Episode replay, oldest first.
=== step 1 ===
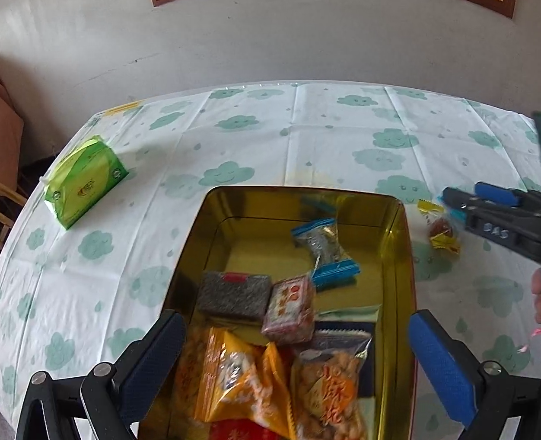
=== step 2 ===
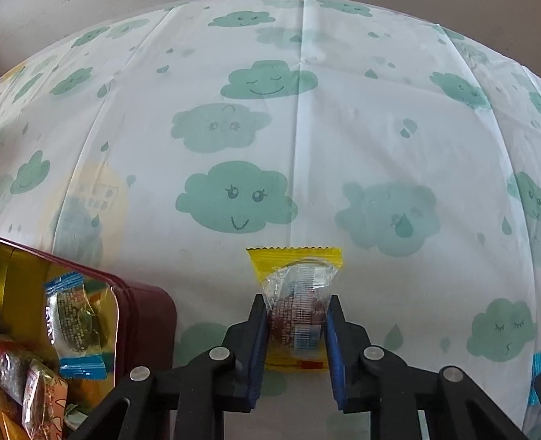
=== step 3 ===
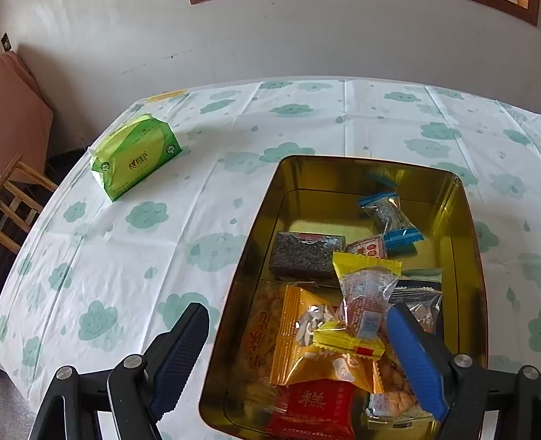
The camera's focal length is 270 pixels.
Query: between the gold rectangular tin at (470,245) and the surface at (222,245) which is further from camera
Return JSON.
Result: {"answer": "surface at (222,245)"}
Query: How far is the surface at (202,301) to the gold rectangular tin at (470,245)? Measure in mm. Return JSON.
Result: {"answer_mm": 232}
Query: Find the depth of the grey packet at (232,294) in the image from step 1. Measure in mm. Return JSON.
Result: {"answer_mm": 198}
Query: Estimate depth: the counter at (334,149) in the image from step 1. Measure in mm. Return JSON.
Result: {"answer_mm": 326}
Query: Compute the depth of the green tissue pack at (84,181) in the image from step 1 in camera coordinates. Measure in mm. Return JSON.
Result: {"answer_mm": 309}
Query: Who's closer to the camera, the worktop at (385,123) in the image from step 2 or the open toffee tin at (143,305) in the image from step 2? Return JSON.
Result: {"answer": "open toffee tin"}
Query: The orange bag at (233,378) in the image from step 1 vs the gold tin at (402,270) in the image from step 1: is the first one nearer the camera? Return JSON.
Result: {"answer": true}
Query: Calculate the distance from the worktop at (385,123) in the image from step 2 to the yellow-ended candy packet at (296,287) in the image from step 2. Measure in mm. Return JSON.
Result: {"answer_mm": 132}
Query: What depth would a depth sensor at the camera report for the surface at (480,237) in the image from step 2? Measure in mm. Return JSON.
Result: {"answer_mm": 133}
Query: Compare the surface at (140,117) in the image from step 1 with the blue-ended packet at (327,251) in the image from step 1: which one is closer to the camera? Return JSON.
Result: {"answer": "blue-ended packet at (327,251) in the image from step 1"}
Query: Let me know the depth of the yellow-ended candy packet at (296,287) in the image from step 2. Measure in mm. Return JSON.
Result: {"answer_mm": 101}
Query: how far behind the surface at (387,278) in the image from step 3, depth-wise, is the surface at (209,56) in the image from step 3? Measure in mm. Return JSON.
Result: {"answer_mm": 946}
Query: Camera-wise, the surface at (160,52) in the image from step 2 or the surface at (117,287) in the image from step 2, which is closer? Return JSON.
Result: {"answer": "surface at (117,287) in the image from step 2"}
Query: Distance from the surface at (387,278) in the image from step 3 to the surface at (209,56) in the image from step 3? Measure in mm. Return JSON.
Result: {"answer_mm": 1304}
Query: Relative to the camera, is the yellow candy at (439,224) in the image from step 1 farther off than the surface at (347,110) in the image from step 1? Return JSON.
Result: {"answer": false}
